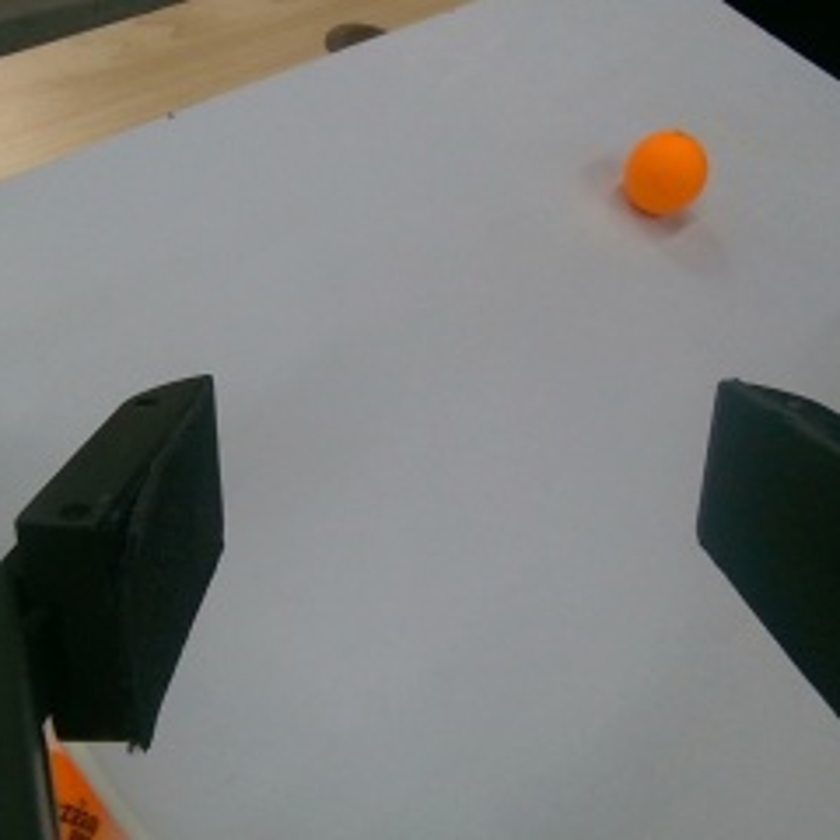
Query: The small orange ball at (666, 169) — how wide is it in reality, in inches? Leave out the unit.
Result: 1.5
Query: Give me the depth of the small orange ball at (666, 169). Measure in inches. Leave out the unit.
Result: 14.5
